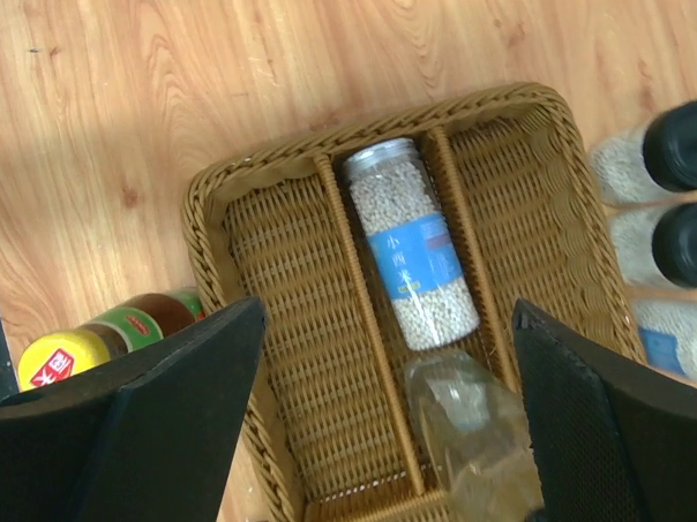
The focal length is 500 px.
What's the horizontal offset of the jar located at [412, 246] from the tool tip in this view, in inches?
Taken left-right from the claw, the jar located at [412, 246] is located 0.5 in right.
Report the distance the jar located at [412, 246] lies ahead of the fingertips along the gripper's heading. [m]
Along where the gripper points, the separation between its tips and the jar located at [412, 246] is 0.142 m.
